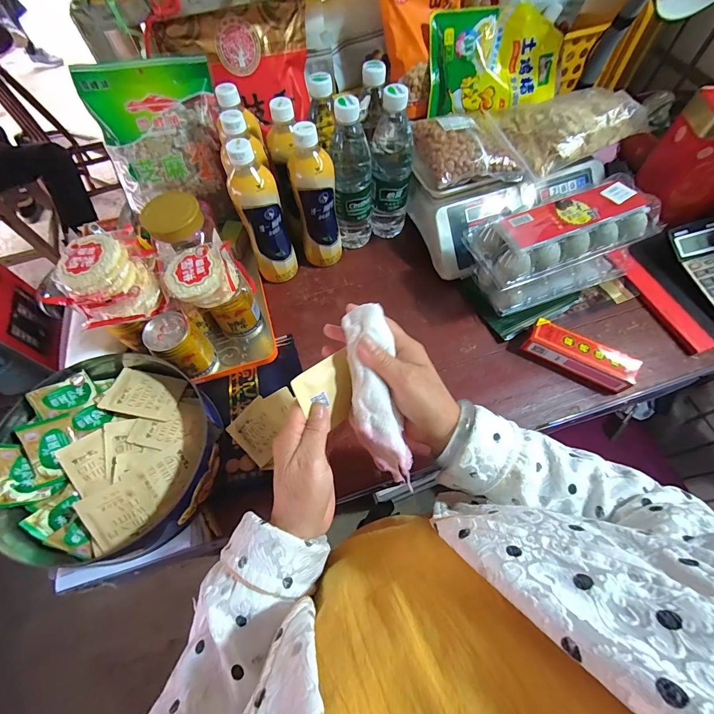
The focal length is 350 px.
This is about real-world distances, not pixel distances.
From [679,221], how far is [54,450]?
0.89 m

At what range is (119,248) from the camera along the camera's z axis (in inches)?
14.79

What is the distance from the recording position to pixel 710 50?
0.58 m

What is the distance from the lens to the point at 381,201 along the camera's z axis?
0.53 m

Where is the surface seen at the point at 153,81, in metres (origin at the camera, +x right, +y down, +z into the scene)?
(-0.279, -0.377, 0.472)

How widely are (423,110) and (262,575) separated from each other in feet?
2.15

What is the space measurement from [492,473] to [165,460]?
1.152 ft

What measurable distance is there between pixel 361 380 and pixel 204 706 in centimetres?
23.5

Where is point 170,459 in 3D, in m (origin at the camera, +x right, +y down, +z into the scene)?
(-0.215, 0.118, 0.400)

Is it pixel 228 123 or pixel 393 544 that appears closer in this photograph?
pixel 393 544

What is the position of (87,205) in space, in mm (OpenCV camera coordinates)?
(-1128, -633, 1445)

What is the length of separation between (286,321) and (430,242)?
0.833ft

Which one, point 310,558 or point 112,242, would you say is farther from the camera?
point 112,242

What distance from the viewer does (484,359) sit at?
484 mm

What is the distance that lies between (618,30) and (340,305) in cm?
57.1

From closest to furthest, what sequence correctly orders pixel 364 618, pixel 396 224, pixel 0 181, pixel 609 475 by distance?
pixel 364 618 → pixel 609 475 → pixel 396 224 → pixel 0 181

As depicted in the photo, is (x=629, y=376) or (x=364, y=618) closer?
(x=364, y=618)

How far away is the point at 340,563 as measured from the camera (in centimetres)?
27.1

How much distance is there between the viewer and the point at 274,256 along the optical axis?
1.664ft

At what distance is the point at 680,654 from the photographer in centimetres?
12.9

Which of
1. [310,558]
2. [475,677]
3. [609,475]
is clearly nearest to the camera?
[475,677]

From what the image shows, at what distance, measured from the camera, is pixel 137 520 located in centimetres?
36.8

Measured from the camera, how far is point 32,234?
1325 mm
